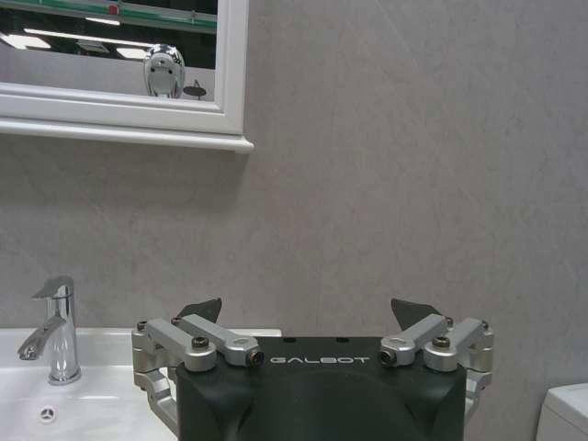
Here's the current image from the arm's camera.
Roughly how far is the point at (131,140) from the point at (139,249) in the actual scene (centimeters)? Digits only.
23.2

What's the camera depth reading for the point at (139,249) (centimeters)? Digits only.
71.3

Estimate the distance that separates the point at (412,186) and the point at (432,291). Measure in centimeters. Digits only.
25.1

Of the two, the point at (475,70) and the point at (131,140), which one is farther back?
point at (475,70)

